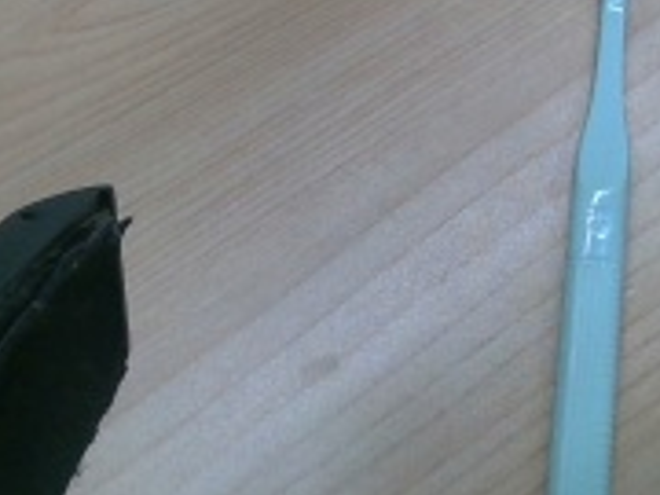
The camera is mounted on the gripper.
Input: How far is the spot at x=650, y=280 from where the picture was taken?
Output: Roughly 17.9 cm from the viewpoint.
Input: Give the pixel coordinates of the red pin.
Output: I don't see a red pin.
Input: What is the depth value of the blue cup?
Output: I can't tell, because I don't see any blue cup.
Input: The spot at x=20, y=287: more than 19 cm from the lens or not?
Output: no
